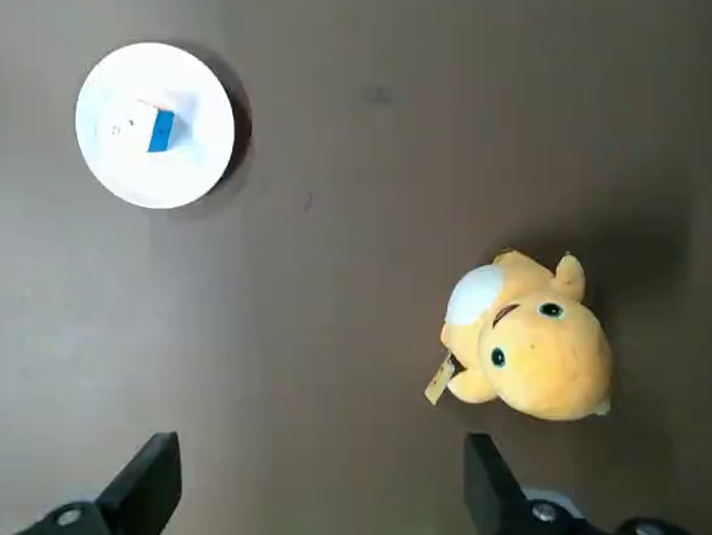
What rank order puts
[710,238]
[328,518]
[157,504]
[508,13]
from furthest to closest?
[328,518] → [710,238] → [508,13] → [157,504]

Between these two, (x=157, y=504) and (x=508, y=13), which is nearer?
(x=157, y=504)

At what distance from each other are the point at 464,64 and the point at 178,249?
0.41 m

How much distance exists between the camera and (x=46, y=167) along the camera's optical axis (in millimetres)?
573

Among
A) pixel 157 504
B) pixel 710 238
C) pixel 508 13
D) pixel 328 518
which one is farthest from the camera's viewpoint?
pixel 328 518

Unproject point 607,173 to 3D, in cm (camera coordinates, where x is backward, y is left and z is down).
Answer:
(-57.3, -30.0, -11.2)

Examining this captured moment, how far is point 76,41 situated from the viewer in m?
0.55

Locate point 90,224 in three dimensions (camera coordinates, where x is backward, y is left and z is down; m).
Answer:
(-0.586, 0.327, -0.053)

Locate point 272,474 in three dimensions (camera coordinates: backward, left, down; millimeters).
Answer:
(-647, 113, 280)

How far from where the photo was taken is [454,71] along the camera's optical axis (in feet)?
1.81

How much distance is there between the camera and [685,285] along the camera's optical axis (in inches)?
23.57

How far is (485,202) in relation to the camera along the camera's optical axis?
580 mm

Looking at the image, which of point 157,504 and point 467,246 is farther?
point 467,246

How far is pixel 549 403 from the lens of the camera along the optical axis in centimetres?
40.3

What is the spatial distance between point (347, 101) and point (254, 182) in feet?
0.48

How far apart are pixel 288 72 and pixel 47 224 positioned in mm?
349

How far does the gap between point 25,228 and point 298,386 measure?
0.39 metres

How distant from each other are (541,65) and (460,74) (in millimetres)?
93

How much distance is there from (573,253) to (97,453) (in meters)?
0.67

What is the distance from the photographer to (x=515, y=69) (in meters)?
0.55

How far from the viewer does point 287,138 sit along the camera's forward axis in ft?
1.86

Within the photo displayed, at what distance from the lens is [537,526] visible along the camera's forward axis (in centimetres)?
9.3

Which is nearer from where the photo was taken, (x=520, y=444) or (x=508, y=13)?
(x=508, y=13)
